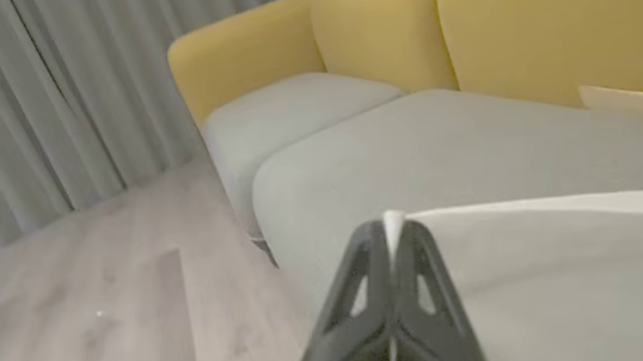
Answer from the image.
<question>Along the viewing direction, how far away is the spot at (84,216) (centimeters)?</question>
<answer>About 322.0 cm.</answer>
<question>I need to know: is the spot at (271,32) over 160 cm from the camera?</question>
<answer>Yep.</answer>
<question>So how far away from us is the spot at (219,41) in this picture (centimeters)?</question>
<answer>About 261.0 cm.</answer>
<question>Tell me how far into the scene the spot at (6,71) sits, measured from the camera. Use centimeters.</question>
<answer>About 322.0 cm.</answer>
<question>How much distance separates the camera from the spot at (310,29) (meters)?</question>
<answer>About 2.617 m.</answer>
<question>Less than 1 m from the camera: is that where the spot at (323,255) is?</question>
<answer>Yep.</answer>
